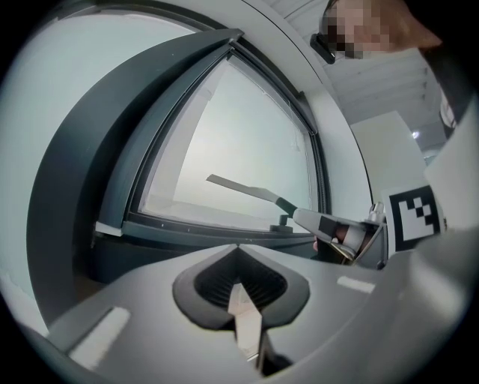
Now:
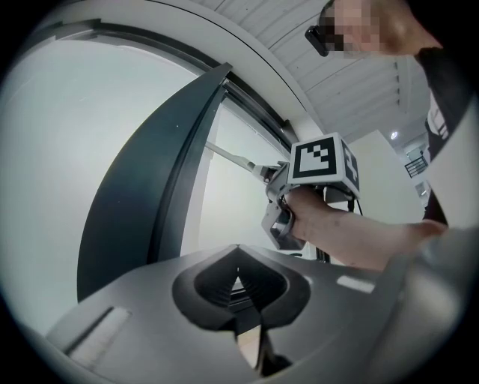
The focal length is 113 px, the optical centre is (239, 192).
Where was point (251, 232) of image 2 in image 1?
[245, 180]
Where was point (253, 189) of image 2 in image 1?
[254, 140]
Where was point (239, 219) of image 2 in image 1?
[233, 162]
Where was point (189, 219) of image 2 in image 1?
[176, 148]
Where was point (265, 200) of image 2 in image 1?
[266, 155]
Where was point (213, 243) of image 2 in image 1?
[199, 177]
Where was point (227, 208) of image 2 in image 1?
[220, 148]
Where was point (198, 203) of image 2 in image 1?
[189, 136]
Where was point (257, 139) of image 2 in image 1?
[264, 100]
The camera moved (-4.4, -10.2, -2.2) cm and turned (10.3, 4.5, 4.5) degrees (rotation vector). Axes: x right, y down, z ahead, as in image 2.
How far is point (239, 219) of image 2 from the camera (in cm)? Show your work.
Same point in image 1: (233, 162)
Lens distortion: small
Corrected for the turn = (233, 162) rotated by (-10.3, -4.5, -4.5) degrees = (223, 184)
Shift in y = 184 - 219 = -35 px
Pixels from centre = 184 - 192 = -8 px
Depth = (focal length * move down - pixels from centre * move ahead) / shift = (113 * (-10.2) - (-8) * (-2.2)) / (-35) = (-1152.6 - 17.6) / (-35) = -1170.2 / (-35) = 33.4 cm
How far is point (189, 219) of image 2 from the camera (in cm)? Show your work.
Same point in image 1: (176, 148)
Lens distortion: too large to triangulate
Depth by eye ≈ 23.3 cm
